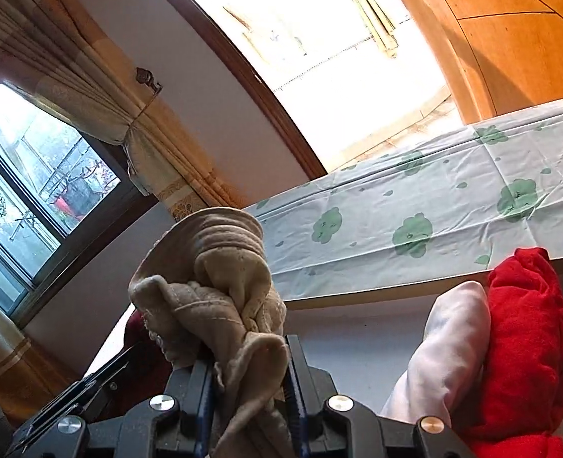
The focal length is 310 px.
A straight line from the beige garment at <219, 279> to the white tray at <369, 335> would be 0.161 m long.
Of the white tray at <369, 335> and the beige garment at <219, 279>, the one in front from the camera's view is the beige garment.
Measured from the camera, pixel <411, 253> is 0.266 m away.
